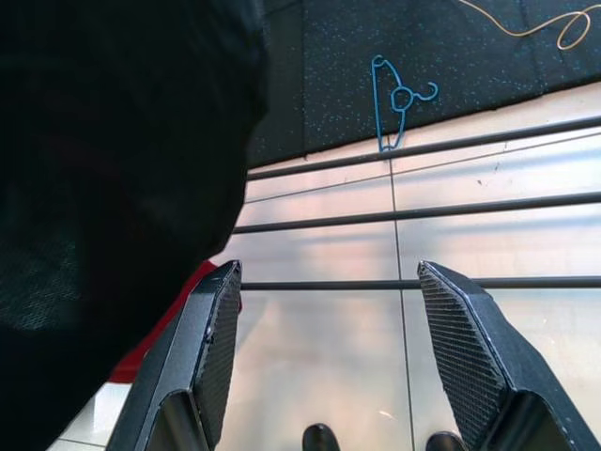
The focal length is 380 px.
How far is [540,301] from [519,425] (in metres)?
0.634

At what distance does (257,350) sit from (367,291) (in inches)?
10.35

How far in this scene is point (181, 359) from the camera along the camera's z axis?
7.4 centimetres

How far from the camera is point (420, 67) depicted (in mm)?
849

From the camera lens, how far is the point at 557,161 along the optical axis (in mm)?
675

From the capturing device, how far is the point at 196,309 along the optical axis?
0.283ft

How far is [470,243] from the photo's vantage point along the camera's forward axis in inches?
27.13

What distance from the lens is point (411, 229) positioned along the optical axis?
750 millimetres

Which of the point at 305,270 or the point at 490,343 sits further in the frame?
the point at 305,270

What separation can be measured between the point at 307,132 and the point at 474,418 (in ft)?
2.888

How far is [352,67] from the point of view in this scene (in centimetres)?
93.8

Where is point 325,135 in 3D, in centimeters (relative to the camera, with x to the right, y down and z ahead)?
(5.4, -19.7, 90.0)

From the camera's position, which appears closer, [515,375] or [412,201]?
[515,375]

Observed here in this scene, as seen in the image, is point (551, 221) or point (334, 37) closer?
point (551, 221)

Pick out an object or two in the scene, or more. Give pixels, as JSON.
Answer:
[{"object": "loose blue hanger", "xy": [394, 95]}]

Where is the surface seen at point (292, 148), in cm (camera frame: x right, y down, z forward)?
(-2.4, -17.1, 93.0)

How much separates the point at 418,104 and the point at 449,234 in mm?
295

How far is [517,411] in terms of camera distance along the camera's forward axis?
0.069 meters
